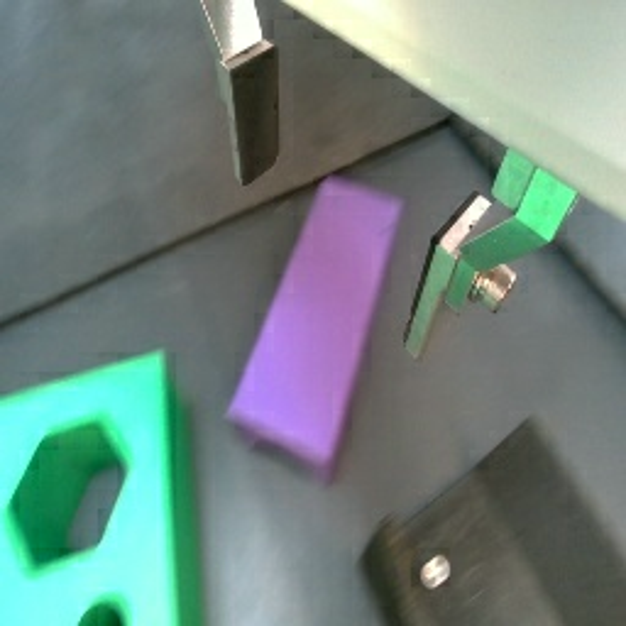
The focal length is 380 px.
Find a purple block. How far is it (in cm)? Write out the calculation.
Position in the image: (294, 392)
Edge pixels: (273, 308), (366, 339)
Apparent size = sqrt((366 - 273)**2 + (339 - 308)**2) = 98 px
True size ~ 5.7 cm
Depth = focal length * true size / apparent size = 380 * 5.7 / 98 = 22.1 cm
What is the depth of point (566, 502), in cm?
18.8
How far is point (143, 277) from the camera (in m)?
0.288
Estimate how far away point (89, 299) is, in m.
0.280
